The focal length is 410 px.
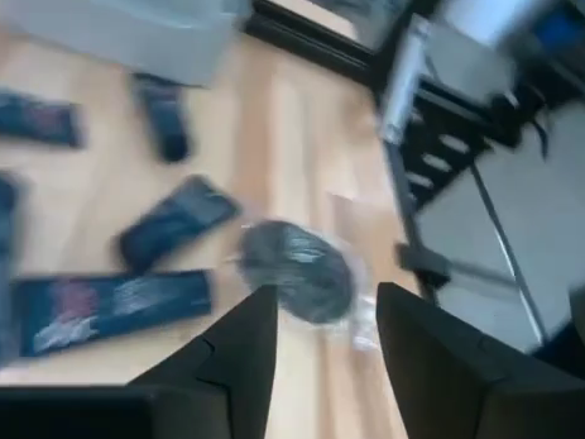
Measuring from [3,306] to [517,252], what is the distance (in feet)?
7.242

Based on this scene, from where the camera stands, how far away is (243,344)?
7.0 centimetres

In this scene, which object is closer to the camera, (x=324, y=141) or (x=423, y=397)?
(x=423, y=397)

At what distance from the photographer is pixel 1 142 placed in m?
0.269

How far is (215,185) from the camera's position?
0.329 m

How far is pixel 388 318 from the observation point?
0.314ft

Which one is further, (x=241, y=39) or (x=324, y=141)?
(x=241, y=39)

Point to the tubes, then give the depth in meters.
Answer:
(110, 308), 0.216 meters

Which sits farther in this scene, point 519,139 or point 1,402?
point 519,139

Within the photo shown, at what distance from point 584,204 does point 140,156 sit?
313.0 cm

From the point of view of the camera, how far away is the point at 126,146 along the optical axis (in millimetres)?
314

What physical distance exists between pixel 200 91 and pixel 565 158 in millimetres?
3415

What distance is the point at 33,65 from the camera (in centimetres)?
32.2

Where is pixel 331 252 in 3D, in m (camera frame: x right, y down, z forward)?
(0.032, 0.027, 0.331)

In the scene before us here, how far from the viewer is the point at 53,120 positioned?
0.943ft

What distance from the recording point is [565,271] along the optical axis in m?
2.091

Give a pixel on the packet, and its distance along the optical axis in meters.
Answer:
(295, 267), 0.303 meters

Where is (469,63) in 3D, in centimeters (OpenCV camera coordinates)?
(148.0, -130.0, 341.1)

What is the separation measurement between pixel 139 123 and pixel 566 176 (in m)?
3.227
